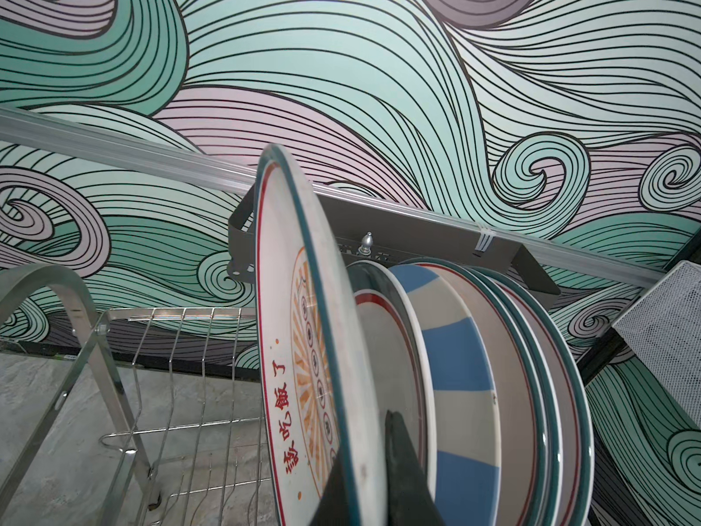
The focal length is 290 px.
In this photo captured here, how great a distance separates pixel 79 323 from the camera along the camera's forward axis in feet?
0.809

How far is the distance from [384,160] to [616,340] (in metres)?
0.593

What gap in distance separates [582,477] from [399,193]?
36.4 cm

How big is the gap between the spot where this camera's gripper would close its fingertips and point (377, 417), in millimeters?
34

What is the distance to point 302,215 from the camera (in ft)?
0.260

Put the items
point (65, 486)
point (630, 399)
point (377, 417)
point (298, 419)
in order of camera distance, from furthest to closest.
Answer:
1. point (630, 399)
2. point (65, 486)
3. point (298, 419)
4. point (377, 417)

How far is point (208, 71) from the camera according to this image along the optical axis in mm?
362

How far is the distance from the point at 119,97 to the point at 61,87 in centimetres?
6.3

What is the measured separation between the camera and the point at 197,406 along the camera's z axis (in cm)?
54.7

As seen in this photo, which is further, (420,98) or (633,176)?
(633,176)

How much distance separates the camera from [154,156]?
403mm

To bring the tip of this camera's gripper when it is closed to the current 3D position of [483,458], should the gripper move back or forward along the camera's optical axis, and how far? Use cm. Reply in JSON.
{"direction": "forward", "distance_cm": 2.7}

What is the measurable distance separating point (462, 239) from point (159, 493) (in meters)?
0.546

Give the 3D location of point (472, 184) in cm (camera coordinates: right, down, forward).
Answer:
(18.5, -10.9, 42.6)

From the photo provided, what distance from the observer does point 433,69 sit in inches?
13.81

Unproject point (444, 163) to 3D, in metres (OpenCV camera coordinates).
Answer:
(0.137, -0.133, 0.411)

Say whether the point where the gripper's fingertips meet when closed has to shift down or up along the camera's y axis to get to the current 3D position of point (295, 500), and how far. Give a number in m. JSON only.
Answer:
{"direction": "down", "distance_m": 0.078}

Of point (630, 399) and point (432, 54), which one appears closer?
point (432, 54)

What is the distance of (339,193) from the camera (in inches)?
16.54

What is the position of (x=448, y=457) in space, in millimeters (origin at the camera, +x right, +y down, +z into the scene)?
(46, 84, 134)

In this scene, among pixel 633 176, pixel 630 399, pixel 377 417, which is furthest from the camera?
pixel 630 399

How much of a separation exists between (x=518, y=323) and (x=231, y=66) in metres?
0.394

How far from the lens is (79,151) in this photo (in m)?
0.413

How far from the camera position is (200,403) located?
21.80 inches

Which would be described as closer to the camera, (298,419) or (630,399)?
(298,419)

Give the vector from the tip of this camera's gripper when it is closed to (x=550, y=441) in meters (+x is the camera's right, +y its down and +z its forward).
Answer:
(0.084, 0.027, 0.034)

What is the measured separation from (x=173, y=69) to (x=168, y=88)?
2.2 centimetres
